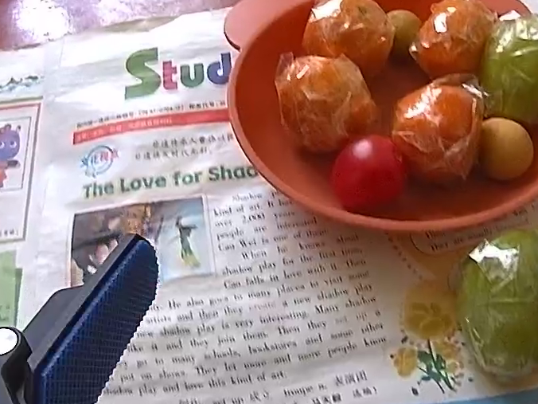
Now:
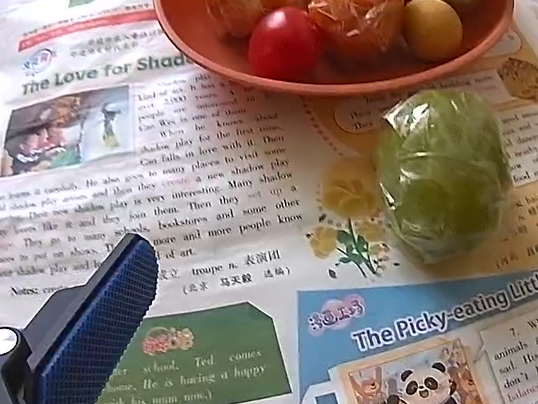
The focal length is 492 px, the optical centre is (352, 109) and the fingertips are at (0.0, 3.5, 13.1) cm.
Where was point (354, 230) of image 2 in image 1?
[433, 350]
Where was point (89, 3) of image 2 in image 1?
[148, 96]
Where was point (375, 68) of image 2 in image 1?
[452, 192]
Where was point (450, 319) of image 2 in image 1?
out of view
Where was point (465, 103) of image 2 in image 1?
out of view
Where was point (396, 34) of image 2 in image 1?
[474, 159]
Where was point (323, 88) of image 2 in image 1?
[411, 224]
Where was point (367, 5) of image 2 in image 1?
[453, 138]
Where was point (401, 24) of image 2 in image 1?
[478, 147]
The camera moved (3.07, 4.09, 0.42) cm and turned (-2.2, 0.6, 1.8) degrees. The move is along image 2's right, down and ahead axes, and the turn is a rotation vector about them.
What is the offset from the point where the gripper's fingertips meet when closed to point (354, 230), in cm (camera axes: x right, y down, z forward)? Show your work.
In image 1: (433, 350)
Lens distortion: too large to triangulate
Depth by eye ~ 16.5 cm
Right of the camera = (x - centre x) * depth / focal length = (354 - 352) * 16.5 / 492 = 0.1 cm
Down from the camera = (y - centre y) * depth / focal length = (230 - 109) * 16.5 / 492 = 4.1 cm
Offset = (right, down, depth) - fingertips = (0.1, 4.1, 16.5) - (0.0, 3.5, 13.1) = (0.1, 0.6, 3.4) cm
Between the fingers? no
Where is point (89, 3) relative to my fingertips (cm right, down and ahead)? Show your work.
In image 1: (148, 96)
Lens distortion: too large to triangulate
Depth by eye ~ 21.6 cm
Right of the camera ~ -13.1 cm
Down from the camera ~ -5.3 cm
Offset = (right, down, depth) - fingertips = (-13.1, -5.3, 21.6) - (0.0, 3.5, 13.1) = (-13.1, -8.8, 8.5) cm
Between the fingers? no
